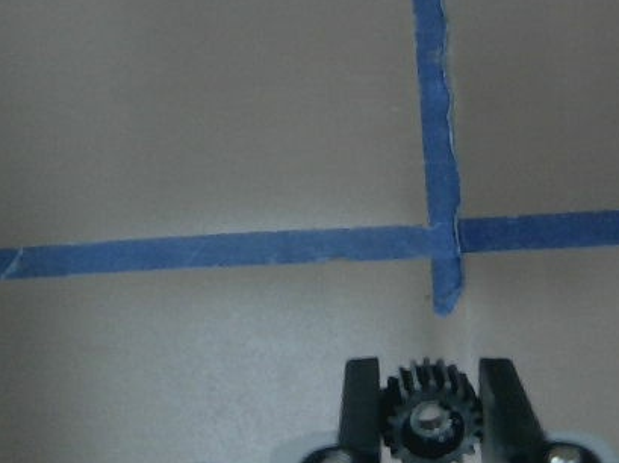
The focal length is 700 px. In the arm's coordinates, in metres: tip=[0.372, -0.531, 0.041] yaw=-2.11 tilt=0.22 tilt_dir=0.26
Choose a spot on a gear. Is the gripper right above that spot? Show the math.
Gear: pixel (429, 403)
Spot straight below the gripper: (428, 403)
Gap right in the image ≈ 0.000 m
Gap up in the image ≈ 0.001 m
Image right, in the arm's axes = (cos(yaw), sin(yaw)) = (cos(-2.11), sin(-2.11)) = (-0.513, -0.858)
Image up, in the arm's axes = (-sin(yaw), cos(yaw)) = (0.858, -0.513)
Move = gap right × image right + gap up × image up = 0.000 × (-0.513, -0.858) + 0.001 × (0.858, -0.513) = (0.001, -0.001) m
Target = tip + move = (0.372, -0.531) + (0.001, -0.001) = (0.373, -0.532) m
Length of the move = √(0.001² + (-0.001)²) = 0.001 m
Lined up (within 0.02 m)? 0.001 < 0.02, so yes
